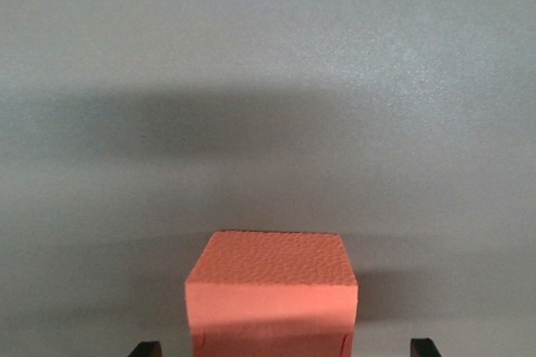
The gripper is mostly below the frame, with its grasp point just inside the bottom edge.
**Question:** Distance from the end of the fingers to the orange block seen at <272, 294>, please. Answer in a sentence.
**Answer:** Right now, the orange block seen at <272, 294> is 33 mm from the gripper tips.

